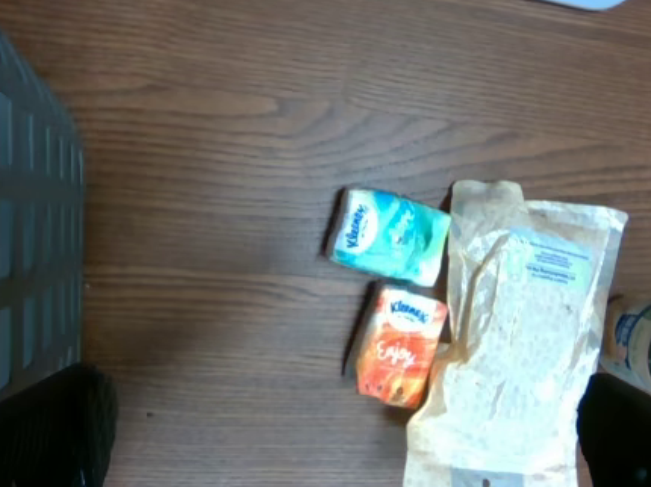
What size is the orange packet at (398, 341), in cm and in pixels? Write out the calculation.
True span ≈ 7.5 cm
Endpoints: (381, 400), (412, 294)
Span in the image = √((412 - 381)² + (400 - 294)²) = 110 px
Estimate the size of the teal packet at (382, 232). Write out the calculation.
True span ≈ 7.6 cm
Endpoints: (334, 221), (443, 248)
Span in the image = √((443 - 334)² + (248 - 221)²) = 112 px
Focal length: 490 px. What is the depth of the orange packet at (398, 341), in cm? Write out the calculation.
Distance from the camera = focal length × true span / span in the image = 490 × 7.5 / 110 = 33.4 cm
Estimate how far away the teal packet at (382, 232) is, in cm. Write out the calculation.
Distance from the camera = focal length × true span / span in the image = 490 × 7.6 / 112 = 33.2 cm
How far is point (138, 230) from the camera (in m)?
0.33
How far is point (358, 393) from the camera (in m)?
0.36
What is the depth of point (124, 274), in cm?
32.3
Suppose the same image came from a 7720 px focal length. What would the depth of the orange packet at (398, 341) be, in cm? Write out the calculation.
Distance from the camera = focal length × true span / span in the image = 7720 × 7.5 / 110 = 526.4 cm
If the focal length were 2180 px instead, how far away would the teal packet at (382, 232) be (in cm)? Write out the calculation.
Distance from the camera = focal length × true span / span in the image = 2180 × 7.6 / 112 = 147.9 cm
